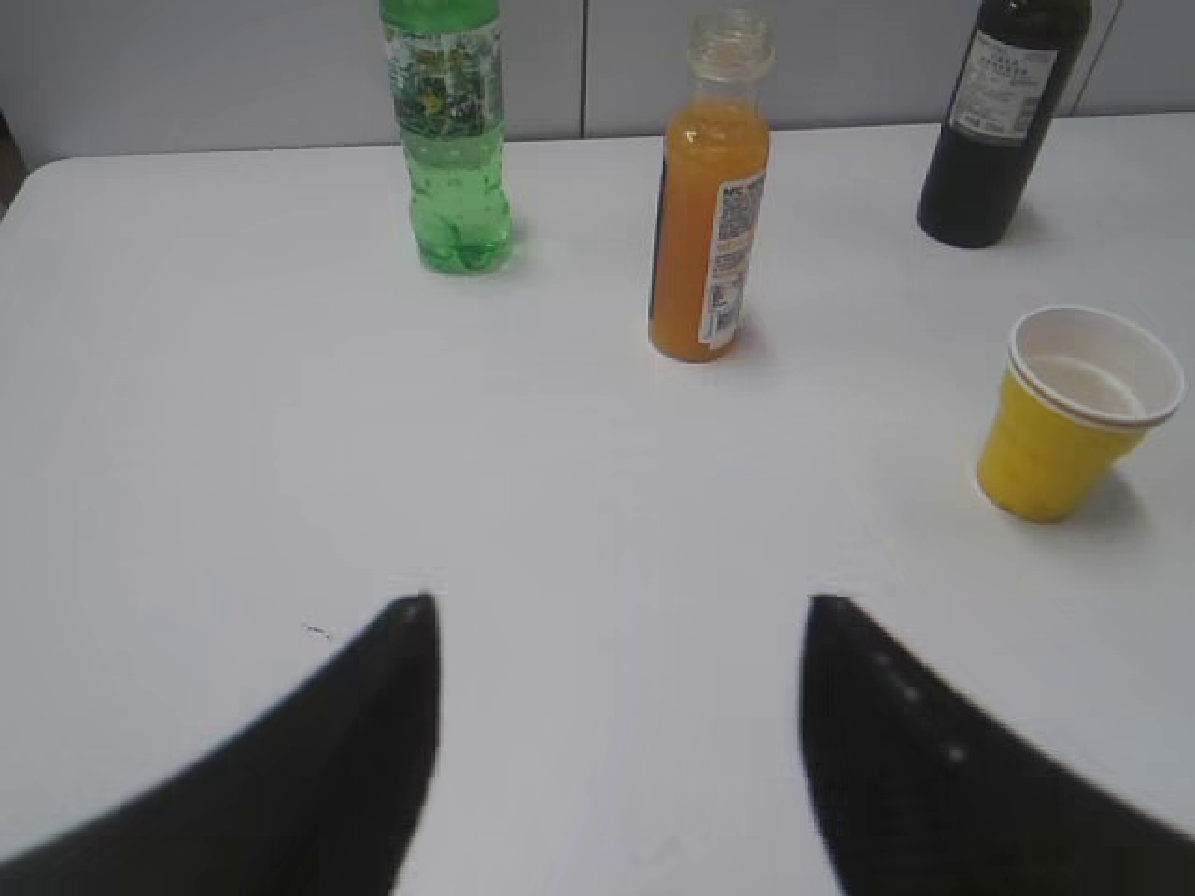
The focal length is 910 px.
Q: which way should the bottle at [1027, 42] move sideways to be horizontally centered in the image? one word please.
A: Left.
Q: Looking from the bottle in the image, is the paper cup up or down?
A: Down.
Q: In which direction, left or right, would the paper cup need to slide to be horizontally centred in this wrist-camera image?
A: Left.
